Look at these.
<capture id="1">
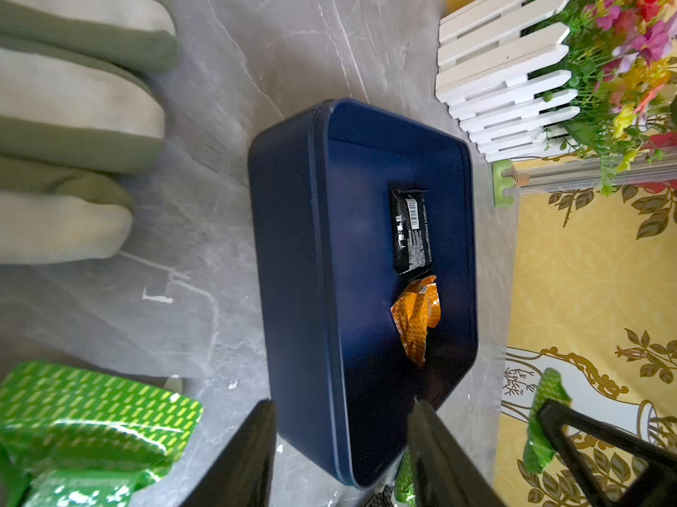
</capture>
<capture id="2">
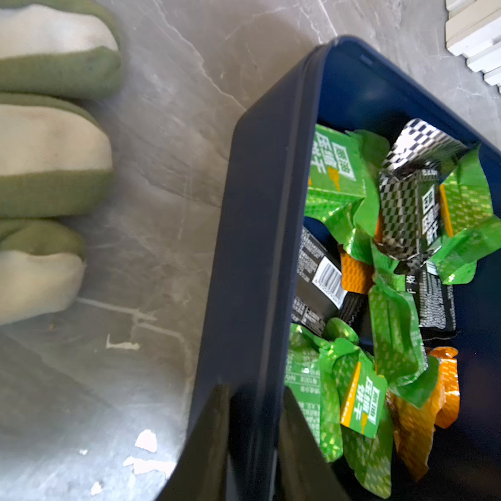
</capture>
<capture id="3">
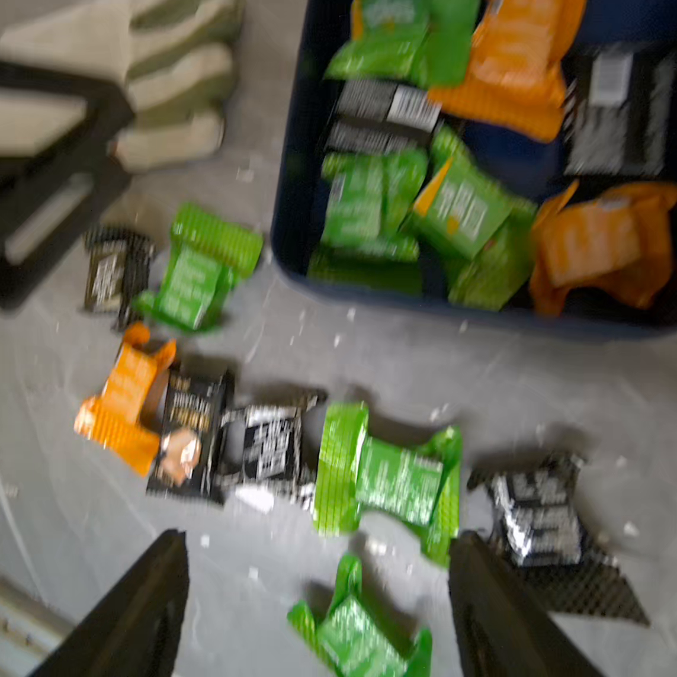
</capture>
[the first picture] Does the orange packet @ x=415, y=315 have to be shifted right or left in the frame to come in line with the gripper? left
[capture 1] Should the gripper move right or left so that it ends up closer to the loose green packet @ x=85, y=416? left
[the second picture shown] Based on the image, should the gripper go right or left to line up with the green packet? right
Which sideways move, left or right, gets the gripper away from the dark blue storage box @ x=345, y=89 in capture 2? left
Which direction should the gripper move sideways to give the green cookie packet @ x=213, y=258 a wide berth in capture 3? right
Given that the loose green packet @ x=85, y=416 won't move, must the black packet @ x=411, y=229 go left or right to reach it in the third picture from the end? left
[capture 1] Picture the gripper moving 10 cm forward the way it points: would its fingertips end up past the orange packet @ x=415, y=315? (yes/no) no
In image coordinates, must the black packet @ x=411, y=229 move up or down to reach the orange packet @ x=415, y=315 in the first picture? down
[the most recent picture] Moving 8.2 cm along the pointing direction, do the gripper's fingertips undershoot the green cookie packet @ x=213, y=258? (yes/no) yes
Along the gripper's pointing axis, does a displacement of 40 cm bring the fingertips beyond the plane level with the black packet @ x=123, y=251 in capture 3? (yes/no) yes
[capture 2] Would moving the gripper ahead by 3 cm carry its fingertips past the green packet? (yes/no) no
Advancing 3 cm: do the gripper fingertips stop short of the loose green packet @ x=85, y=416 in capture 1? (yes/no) no
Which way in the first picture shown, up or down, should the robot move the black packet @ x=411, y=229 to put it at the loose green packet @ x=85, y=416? down
